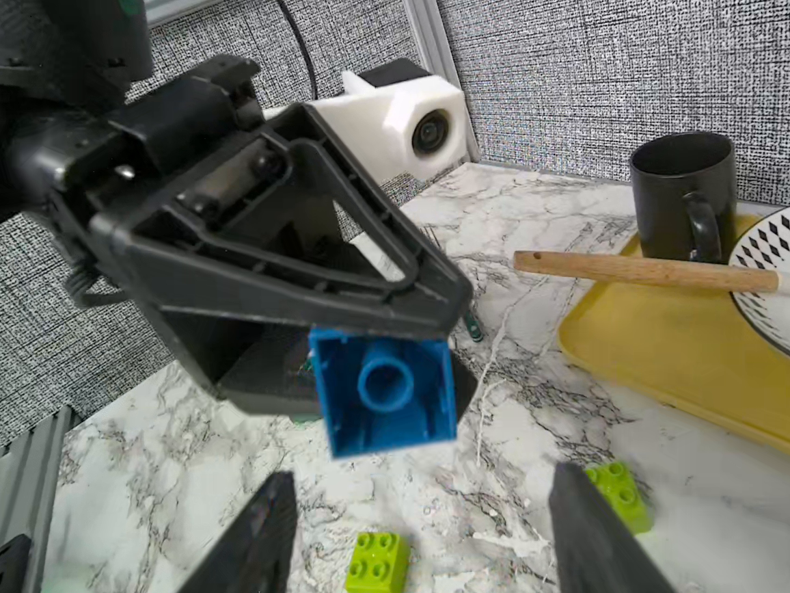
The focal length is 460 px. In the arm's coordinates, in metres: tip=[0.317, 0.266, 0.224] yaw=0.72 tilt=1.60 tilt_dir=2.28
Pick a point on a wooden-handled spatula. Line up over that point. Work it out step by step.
Wooden-handled spatula: pixel (645, 271)
Going straight down, the gripper lands: below the picture
Gap right in the picture ≈ 0.124 m
Gap up in the picture ≈ 0.221 m
Picture right, in the arm's axes = (cos(yaw), sin(yaw)) = (cos(0.72), sin(0.72)) = (0.752, 0.659)
Picture up, in the arm's axes = (-sin(yaw), cos(yaw)) = (-0.659, 0.752)
Move = gap right × picture right + gap up × picture up = 0.124 × (0.752, 0.659) + 0.221 × (-0.659, 0.752) = (-0.052, 0.248) m
Goal = tip + move = (0.317, 0.266) + (-0.052, 0.248) = (0.265, 0.514) m
Distance to move = √((-0.052)² + 0.248²) = 0.253 m
Lined up before moving (within 0.02 m)? 0.253 ≥ 0.02, so no
